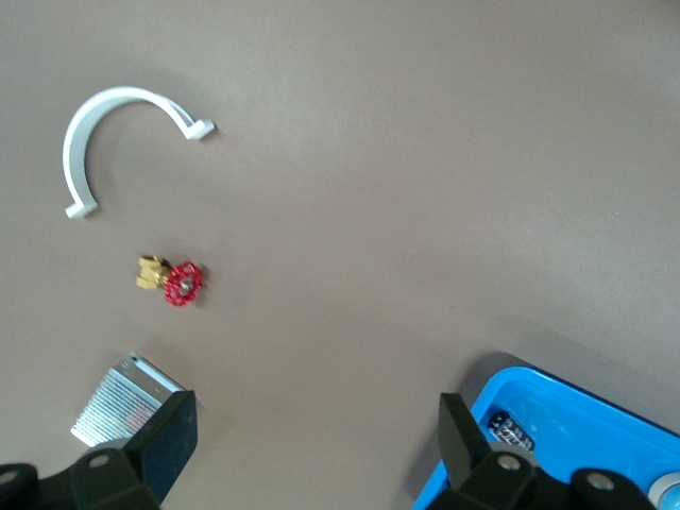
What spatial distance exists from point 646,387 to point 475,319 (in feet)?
0.670

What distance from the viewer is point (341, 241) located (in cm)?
46.5

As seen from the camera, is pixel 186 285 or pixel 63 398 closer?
pixel 186 285

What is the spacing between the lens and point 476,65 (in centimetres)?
41.9

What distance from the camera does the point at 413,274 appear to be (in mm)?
462

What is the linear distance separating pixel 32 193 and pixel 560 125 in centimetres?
61.0

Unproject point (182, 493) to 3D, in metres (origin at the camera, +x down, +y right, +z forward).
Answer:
(0.313, -0.216, 0.546)

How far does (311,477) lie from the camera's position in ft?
1.707

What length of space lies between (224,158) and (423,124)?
222 millimetres

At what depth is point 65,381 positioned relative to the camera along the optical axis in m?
0.538

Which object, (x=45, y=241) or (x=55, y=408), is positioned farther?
(x=55, y=408)

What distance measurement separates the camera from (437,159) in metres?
0.439

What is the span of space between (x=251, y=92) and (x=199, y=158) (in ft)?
0.310

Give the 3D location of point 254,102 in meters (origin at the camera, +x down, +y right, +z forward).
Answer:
(-0.172, -0.097, 0.450)

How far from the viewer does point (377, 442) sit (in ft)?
1.647

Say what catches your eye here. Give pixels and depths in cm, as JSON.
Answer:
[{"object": "red-handled valve", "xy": [175, 283], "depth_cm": 44.8}, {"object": "white clip", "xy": [82, 134], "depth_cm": 46.5}, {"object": "tray", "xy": [594, 424], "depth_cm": 46.4}]

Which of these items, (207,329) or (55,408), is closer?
(207,329)

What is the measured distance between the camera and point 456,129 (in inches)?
16.99
